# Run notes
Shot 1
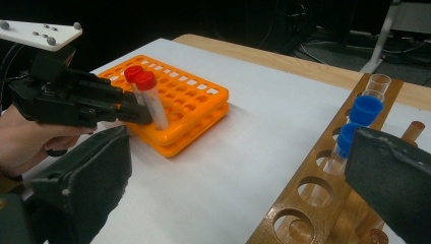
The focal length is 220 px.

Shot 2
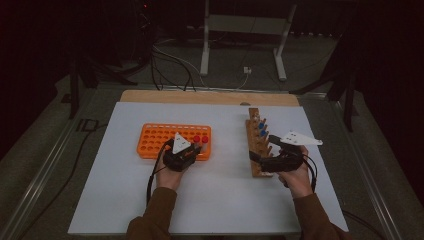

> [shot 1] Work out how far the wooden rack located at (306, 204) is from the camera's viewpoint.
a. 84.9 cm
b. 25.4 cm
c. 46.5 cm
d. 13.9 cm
d
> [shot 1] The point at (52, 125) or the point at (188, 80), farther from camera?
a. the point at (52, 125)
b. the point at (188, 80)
b
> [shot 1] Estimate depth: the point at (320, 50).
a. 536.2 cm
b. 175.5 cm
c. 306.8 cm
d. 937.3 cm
b
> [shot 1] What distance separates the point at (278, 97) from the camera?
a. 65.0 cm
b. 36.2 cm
b
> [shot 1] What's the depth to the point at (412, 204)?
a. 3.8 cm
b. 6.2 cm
b
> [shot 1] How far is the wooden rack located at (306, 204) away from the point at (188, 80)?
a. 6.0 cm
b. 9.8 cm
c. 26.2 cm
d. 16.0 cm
c
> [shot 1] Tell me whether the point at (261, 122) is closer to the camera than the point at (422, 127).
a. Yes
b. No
b
